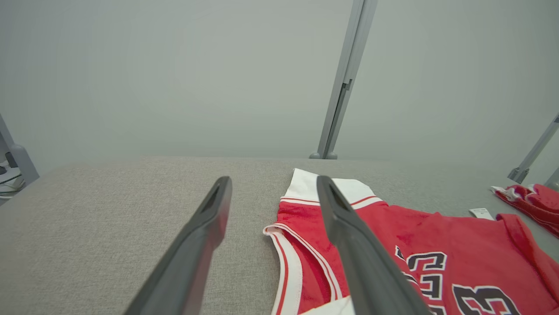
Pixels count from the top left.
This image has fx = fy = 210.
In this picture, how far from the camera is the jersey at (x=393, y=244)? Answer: Estimated at 10.3 in.
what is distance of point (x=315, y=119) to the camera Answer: It's roughly 29.2 in from the lens.
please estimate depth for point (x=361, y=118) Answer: 30.4 in or so.
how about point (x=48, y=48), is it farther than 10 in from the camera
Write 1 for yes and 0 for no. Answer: 1
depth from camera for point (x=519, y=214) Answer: Roughly 15.0 in from the viewpoint.
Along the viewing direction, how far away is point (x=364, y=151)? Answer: Point (x=364, y=151) sits about 33.4 in away.
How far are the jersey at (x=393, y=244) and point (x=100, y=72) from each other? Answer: Estimated: 30.7 in.
